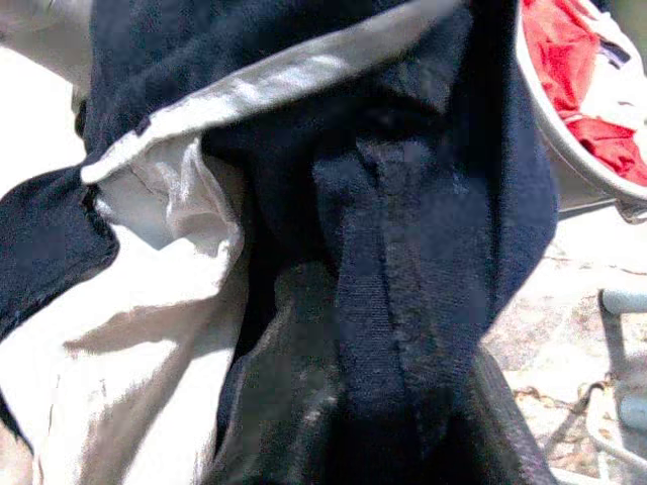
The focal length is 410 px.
Camera-wise, the spot at pixel (88,219) or the spot at pixel (199,334), which is closer? -> The spot at pixel (199,334).
What depth does the camera see the spot at pixel (565,32) at? Roughly is fine. Don't use digits. -> Four hundred twenty-nine millimetres.
Going by depth from the camera, is the spot at pixel (265,192) the nearer one relative to the spot at pixel (111,244)? -> Yes.
what's the real distance the spot at pixel (470,252) to the spot at pixel (199,334)
Roughly is fine. Don't use digits. -> Sixty millimetres.
